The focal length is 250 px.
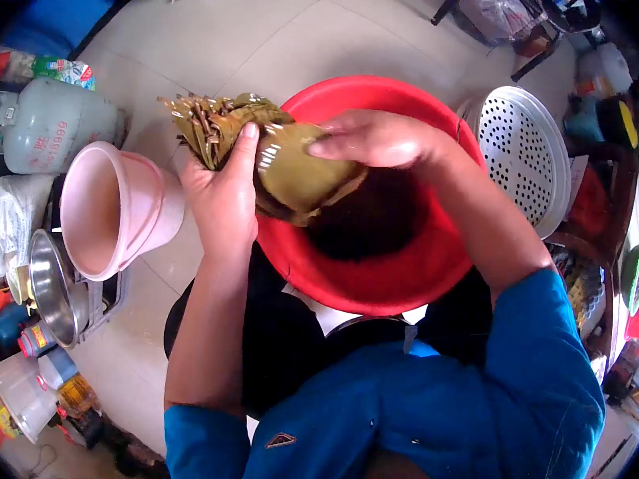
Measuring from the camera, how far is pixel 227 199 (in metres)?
0.181

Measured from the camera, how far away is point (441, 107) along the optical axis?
319 millimetres

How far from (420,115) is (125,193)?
558 millimetres

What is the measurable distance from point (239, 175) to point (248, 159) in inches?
0.63

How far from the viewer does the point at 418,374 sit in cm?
21.7

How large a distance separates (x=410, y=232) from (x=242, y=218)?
45.6 cm

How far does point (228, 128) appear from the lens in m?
0.172

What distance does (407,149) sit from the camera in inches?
8.08

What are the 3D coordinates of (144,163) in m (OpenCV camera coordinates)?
(-0.452, -0.204, 0.496)

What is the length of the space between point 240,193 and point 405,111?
29.8 centimetres

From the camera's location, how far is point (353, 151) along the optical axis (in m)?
0.206

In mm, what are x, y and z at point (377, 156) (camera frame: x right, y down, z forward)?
(51, -75, 207)

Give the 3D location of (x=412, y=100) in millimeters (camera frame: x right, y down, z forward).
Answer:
(147, -221, 326)

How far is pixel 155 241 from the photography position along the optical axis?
523mm

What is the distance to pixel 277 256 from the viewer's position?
36.8 cm

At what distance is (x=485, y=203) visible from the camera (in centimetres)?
20.6
